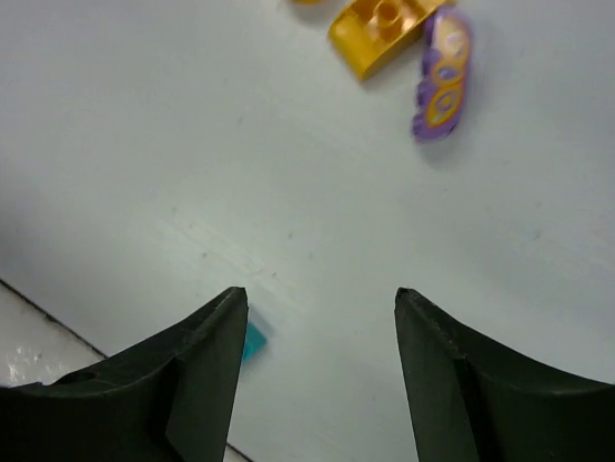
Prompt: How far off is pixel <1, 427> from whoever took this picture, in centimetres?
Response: 4.5 centimetres

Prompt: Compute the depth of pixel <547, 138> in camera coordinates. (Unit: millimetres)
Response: 223 millimetres

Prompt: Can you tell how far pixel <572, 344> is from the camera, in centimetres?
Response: 23.0 centimetres

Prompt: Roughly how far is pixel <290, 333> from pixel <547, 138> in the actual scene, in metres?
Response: 0.183 metres

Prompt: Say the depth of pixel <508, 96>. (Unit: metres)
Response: 0.226 metres

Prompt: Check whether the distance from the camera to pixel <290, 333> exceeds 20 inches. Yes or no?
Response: No

